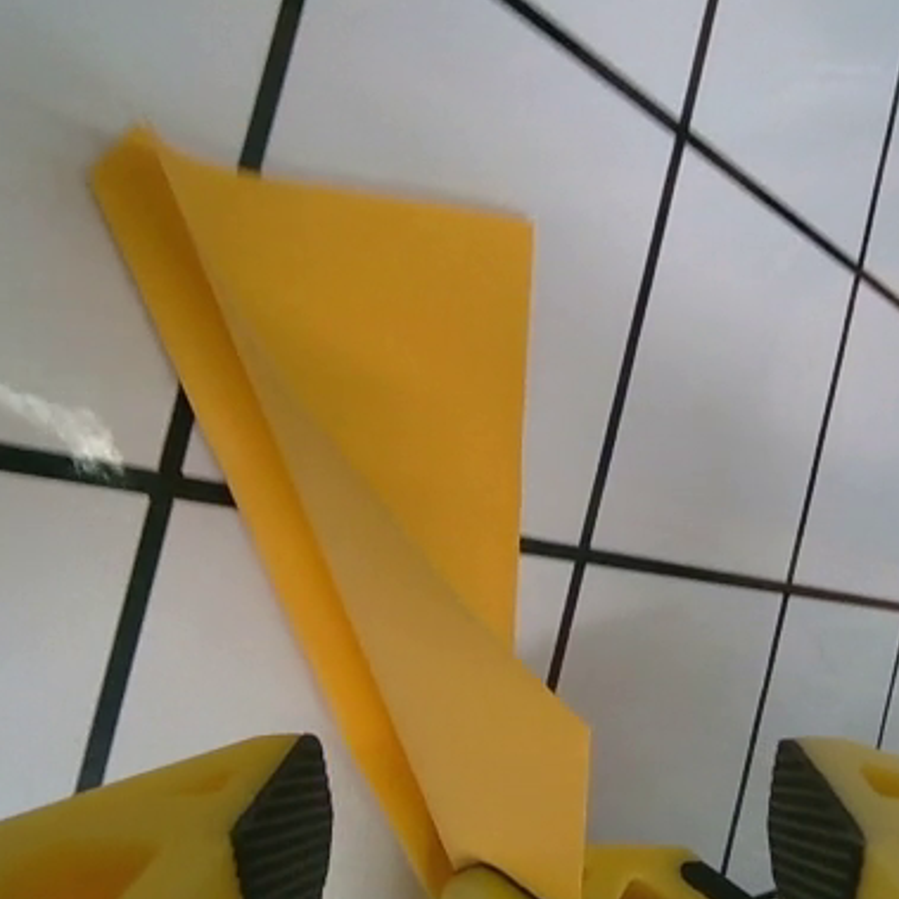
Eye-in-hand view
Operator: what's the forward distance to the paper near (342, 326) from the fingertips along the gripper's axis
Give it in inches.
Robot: approximately 3.1 in
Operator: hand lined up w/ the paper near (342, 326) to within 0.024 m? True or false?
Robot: false
